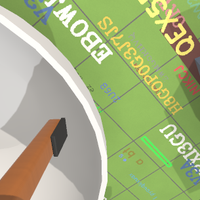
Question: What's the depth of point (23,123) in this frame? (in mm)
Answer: 206 millimeters

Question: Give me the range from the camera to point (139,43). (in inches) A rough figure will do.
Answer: 7 inches

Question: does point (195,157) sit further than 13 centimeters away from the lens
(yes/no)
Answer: Yes

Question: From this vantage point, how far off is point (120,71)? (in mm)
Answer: 183 millimeters

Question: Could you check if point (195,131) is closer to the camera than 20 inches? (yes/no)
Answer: Yes

